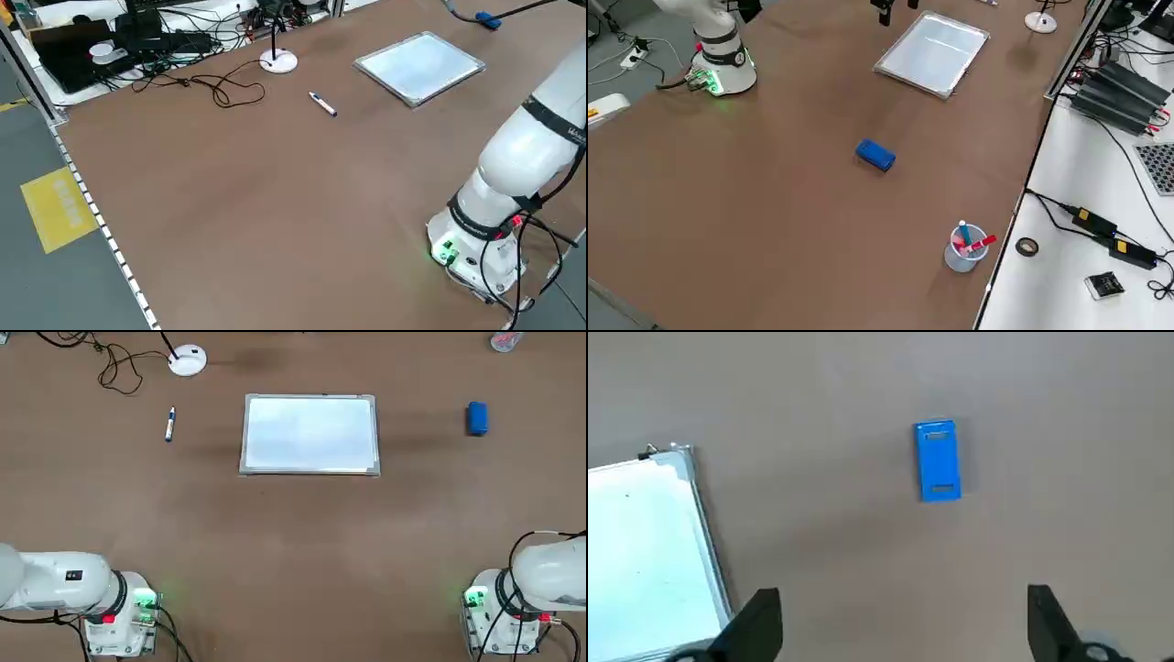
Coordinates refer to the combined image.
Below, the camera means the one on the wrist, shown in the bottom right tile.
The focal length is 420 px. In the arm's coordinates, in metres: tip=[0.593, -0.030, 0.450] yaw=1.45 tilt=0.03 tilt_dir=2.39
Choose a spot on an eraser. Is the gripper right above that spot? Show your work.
Eraser: pixel (937, 462)
Where the gripper would land: (919, 456)
Offset right in the picture ≈ 0.023 m
Offset up in the picture ≈ -0.008 m
Picture right, in the arm's axes = (cos(yaw), sin(yaw)) = (cos(1.45), sin(1.45)) = (0.121, 0.993)
Picture up, in the arm's axes = (-sin(yaw), cos(yaw)) = (-0.993, 0.121)
Move = offset right · picture right + offset up · picture up = 0.023 · (0.121, 0.993) + (-0.008) · (-0.993, 0.121) = (0.011, 0.022) m
Target = tip + move = (0.593, -0.030) + (0.011, 0.022) = (0.604, -0.008) m
Length of the move = √(0.011² + 0.022²) = 0.025 m
Lined up (within 0.02 m)? 0.025 ≥ 0.02, so no
